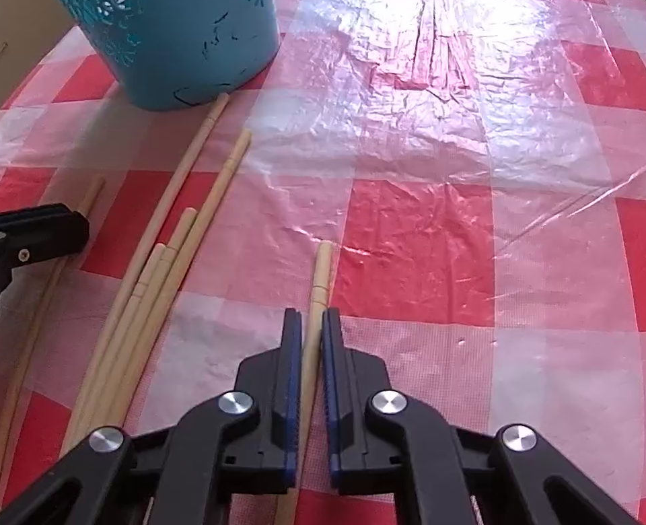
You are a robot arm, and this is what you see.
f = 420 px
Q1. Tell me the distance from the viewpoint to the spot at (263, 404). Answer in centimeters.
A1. 9 centimeters

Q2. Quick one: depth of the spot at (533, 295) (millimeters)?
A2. 127 millimeters

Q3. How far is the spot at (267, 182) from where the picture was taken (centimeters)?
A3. 17 centimeters

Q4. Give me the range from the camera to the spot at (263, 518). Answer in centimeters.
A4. 11 centimeters

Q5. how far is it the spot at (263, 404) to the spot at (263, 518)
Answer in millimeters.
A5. 51 millimeters

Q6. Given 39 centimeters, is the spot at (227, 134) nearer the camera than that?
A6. yep

